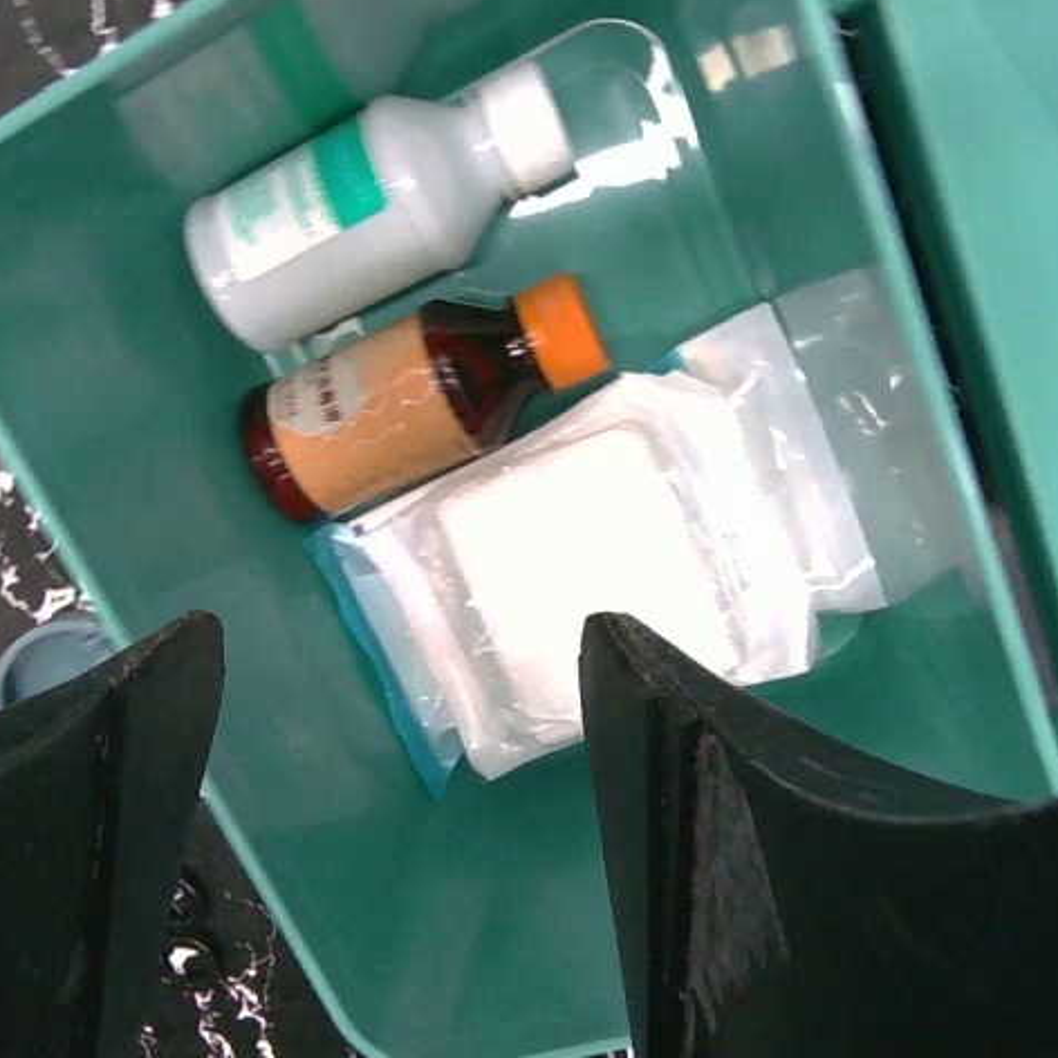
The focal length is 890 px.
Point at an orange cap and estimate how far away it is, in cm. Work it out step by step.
Pixel: (563, 339)
Edge pixels: (540, 284), (582, 381)
Size in the image = sqrt((582 - 540)^2 + (381 - 284)^2) = 106 px
Real size: about 2.7 cm
Distance from the camera = focal length * real size / size in the image = 890 * 2.7 / 106 = 22.7 cm
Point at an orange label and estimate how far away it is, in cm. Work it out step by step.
Pixel: (364, 420)
Edge pixels: (284, 460), (438, 388)
Size in the image = sqrt((438 - 284)^2 + (460 - 388)^2) = 170 px
Real size: about 4.8 cm
Distance from the camera = focal length * real size / size in the image = 890 * 4.8 / 170 = 25.1 cm
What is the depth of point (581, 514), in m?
0.233
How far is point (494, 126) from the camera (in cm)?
21.3
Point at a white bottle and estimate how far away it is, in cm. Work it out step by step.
Pixel: (384, 205)
Edge pixels: (199, 282), (558, 119)
Size in the image = sqrt((558 - 199)^2 + (282 - 119)^2) = 394 px
Real size: about 9.9 cm
Distance from the camera = focal length * real size / size in the image = 890 * 9.9 / 394 = 22.4 cm
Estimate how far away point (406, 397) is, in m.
0.229
